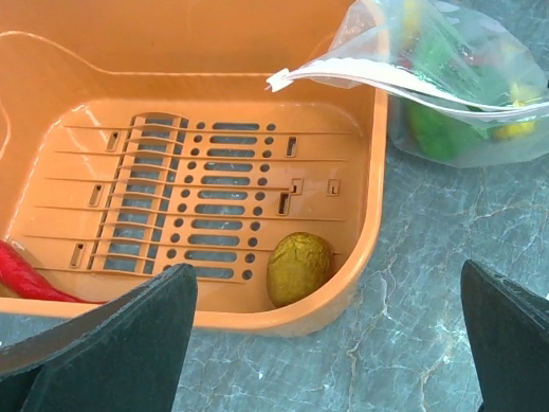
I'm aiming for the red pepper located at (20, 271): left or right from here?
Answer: Left.
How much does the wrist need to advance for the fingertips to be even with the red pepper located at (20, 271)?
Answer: 5.4 in.
